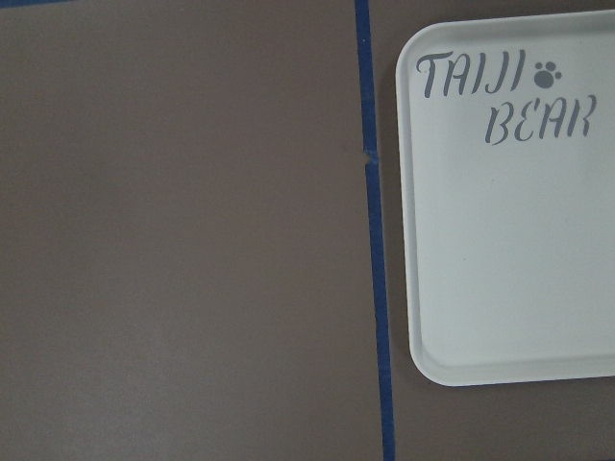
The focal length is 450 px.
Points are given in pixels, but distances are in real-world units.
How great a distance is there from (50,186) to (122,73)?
4.07 inches

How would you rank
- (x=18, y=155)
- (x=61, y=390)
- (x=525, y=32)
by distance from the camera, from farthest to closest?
(x=61, y=390) > (x=18, y=155) > (x=525, y=32)

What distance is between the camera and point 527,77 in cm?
32.2

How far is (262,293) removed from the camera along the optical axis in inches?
13.74

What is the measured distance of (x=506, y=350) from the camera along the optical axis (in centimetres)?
34.6

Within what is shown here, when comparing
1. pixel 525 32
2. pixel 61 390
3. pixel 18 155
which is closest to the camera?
pixel 525 32

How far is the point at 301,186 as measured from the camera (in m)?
0.338

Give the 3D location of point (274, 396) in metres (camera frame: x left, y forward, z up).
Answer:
(0.027, 0.359, -0.131)

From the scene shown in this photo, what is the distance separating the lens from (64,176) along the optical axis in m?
0.342

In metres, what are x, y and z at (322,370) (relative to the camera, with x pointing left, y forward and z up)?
(-0.011, 0.355, -0.109)

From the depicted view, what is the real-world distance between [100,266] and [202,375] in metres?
0.118

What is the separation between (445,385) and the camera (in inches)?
13.85

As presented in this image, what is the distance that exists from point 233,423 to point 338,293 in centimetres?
13.7

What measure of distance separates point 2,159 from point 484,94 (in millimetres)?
366

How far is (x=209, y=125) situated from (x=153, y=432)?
25.2 centimetres

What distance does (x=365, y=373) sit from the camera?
354 millimetres

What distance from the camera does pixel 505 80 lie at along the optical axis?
12.69 inches

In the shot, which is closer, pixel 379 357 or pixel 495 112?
pixel 495 112

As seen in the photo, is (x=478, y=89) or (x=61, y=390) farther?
(x=61, y=390)

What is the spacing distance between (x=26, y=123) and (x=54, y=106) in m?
0.026

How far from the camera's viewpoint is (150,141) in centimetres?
33.7

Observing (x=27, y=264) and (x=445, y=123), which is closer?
(x=445, y=123)

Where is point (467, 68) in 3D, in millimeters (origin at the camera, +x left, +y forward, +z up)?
(-115, 322, 119)
